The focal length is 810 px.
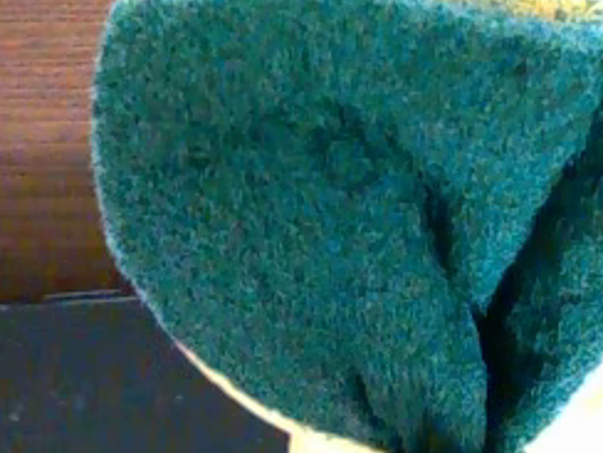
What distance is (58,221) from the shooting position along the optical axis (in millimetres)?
289

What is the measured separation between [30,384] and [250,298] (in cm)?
21.7

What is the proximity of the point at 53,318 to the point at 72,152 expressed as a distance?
2.19 inches

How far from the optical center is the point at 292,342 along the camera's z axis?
97mm

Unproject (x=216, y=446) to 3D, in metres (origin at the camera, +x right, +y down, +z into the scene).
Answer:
(-0.028, 0.075, 0.290)

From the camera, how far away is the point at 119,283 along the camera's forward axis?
11.42 inches

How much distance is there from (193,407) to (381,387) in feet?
0.68

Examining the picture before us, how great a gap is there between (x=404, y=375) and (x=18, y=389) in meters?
0.23

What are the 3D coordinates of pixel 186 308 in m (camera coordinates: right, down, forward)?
(-0.013, 0.010, 0.101)

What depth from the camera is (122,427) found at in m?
0.29

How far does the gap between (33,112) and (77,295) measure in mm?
62

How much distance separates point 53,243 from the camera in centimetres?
29.0

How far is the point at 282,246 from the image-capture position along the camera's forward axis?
0.320 feet

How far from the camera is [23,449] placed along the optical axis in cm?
29.8

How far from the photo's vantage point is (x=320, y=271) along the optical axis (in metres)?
0.10

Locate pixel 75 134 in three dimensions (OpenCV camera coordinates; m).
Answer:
(-0.073, -0.031, 0.284)

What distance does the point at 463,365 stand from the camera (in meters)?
0.09
